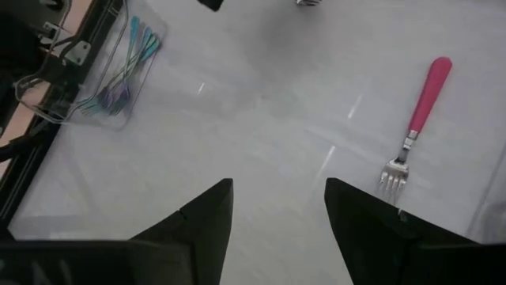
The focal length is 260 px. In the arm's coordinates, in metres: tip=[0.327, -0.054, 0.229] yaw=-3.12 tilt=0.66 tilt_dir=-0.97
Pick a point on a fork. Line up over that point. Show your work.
Fork: at (396, 170)
Where the gripper would land: (335, 188)
Error right in the picture ≈ 0.070 m
Error up in the picture ≈ 0.020 m
Picture right, in the arm's axes = (cos(yaw), sin(yaw)) = (cos(-3.12), sin(-3.12)) = (-1.000, -0.022)
Picture up, in the arm's axes = (-sin(yaw), cos(yaw)) = (0.022, -1.000)
Move = error right × picture right + error up × picture up = 0.070 × (-1.000, -0.022) + 0.020 × (0.022, -1.000) = (-0.070, -0.022) m
New position = tip + move = (0.327, -0.054) + (-0.070, -0.022) = (0.257, -0.076) m
Length of the move = √((-0.070)² + (-0.022)²) = 0.073 m
Already lined up (within 0.02 m)? 0.073 ≥ 0.02, so no
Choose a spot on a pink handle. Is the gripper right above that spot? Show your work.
Pink handle: at (441, 64)
Where the gripper would land: (335, 188)
Error right in the picture ≈ 0.128 m
Error up in the picture ≈ 0.142 m
Picture right, in the arm's axes = (cos(yaw), sin(yaw)) = (cos(-3.12), sin(-3.12)) = (-1.000, -0.022)
Picture up, in the arm's axes = (-sin(yaw), cos(yaw)) = (0.022, -1.000)
Move = error right × picture right + error up × picture up = 0.128 × (-1.000, -0.022) + 0.142 × (0.022, -1.000) = (-0.125, -0.145) m
New position = tip + move = (0.327, -0.054) + (-0.125, -0.145) = (0.202, -0.199) m
Length of the move = √((-0.125)² + (-0.145)²) = 0.191 m
Lined up (within 0.02 m)? 0.191 ≥ 0.02, so no
